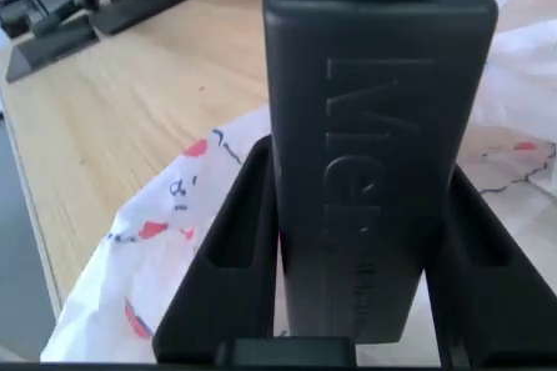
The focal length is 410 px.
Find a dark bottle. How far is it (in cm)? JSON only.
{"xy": [381, 11], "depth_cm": 5.7}
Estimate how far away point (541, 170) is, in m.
0.219
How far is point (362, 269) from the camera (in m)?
0.097
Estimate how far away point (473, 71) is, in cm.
6.2
